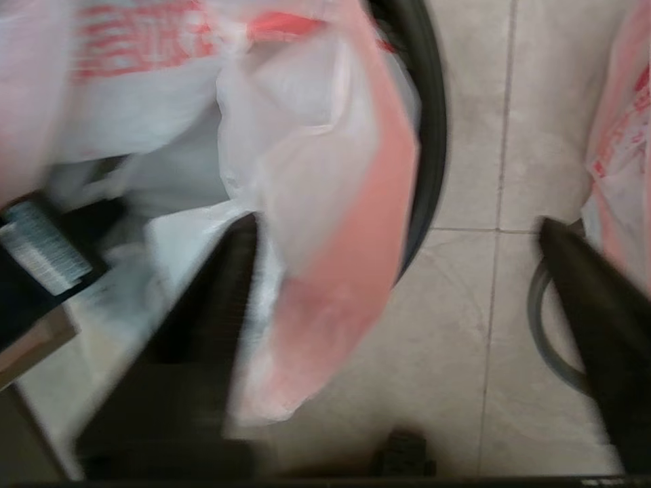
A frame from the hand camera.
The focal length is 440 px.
Query: Could you tell me how far apart the surface at (569, 210) and the surface at (509, 389) really are? Use a full sentence.
Result: The direct distance between the surface at (569, 210) and the surface at (509, 389) works out to 9 inches.
Query: Could you tell me how far apart the surface at (411, 375) and the surface at (421, 298) really are? Use a full sentence.
Result: The direct distance between the surface at (411, 375) and the surface at (421, 298) works out to 5 inches.
Query: Could you tell me how far apart the surface at (56, 127) and the surface at (503, 432) really are? Use a full sentence.
Result: The direct distance between the surface at (56, 127) and the surface at (503, 432) works out to 23 inches.
Query: Which is further into the scene, the surface at (421, 298) or the surface at (36, 54)? Use a full sentence.
Result: When the surface at (421, 298) and the surface at (36, 54) are compared by camera distance, the farther is the surface at (421, 298).
Query: Can you see whether the surface at (503, 432) or the surface at (56, 127) is farther from the camera? Use a full sentence.
Result: Out of the surface at (503, 432) and the surface at (56, 127), the one further from the camera is the surface at (503, 432).
Query: Compare the surface at (569, 210) with the surface at (509, 389): which one is closer to the camera? Use a full sentence.
Result: In the comparison between the surface at (569, 210) and the surface at (509, 389), the closer to the camera is the surface at (569, 210).
Query: How much distance separates the camera from the surface at (411, 375)? Use a full sentence.
Result: The z-distance from the camera to the surface at (411, 375) is 22 inches.
